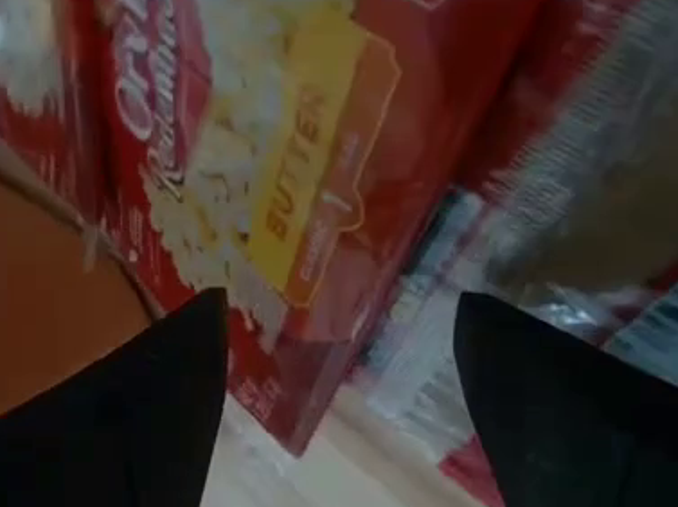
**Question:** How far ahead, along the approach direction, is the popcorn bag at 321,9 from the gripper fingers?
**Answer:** 8mm

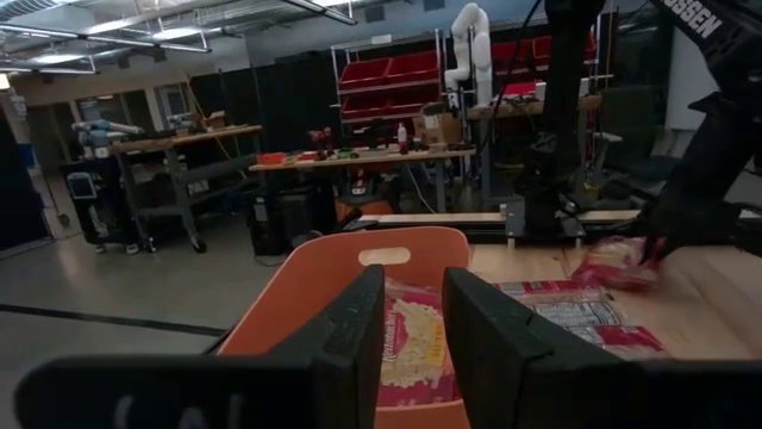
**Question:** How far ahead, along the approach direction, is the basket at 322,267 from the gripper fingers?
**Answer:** 297mm

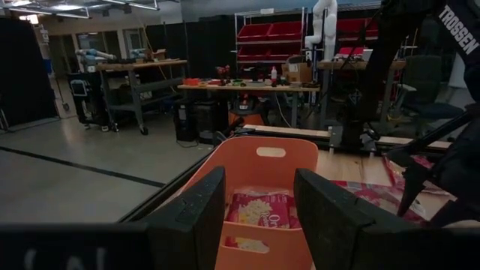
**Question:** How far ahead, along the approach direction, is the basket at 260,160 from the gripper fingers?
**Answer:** 366mm

